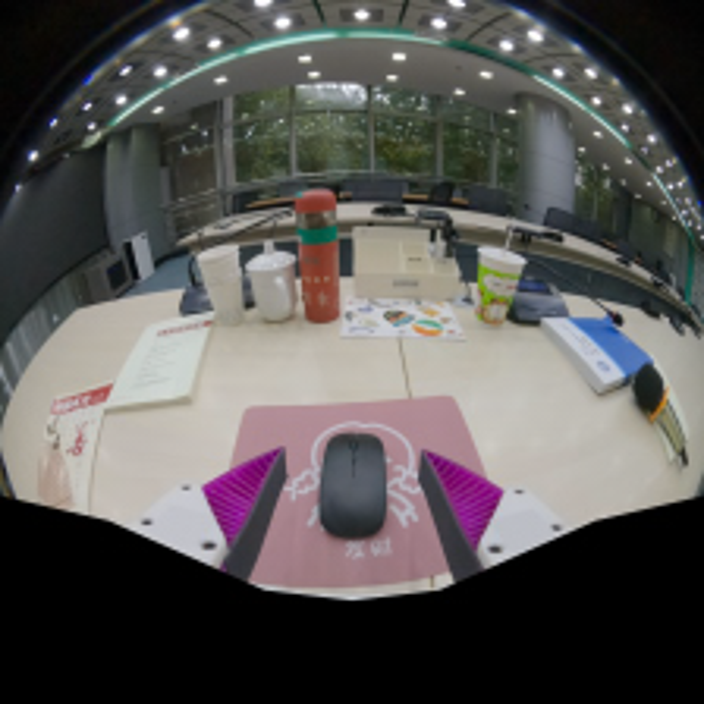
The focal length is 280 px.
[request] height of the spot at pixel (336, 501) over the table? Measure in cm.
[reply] 2.9cm
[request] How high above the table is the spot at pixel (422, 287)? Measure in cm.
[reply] 2.6cm
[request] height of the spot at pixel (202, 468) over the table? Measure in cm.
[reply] 0.0cm
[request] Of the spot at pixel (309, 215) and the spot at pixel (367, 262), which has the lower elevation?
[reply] the spot at pixel (367, 262)
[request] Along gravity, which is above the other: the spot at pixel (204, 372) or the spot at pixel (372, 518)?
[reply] the spot at pixel (372, 518)
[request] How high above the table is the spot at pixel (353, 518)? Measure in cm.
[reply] 2.5cm
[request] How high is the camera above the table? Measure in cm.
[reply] 24.6cm
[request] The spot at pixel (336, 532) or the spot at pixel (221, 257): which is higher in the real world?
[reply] the spot at pixel (221, 257)
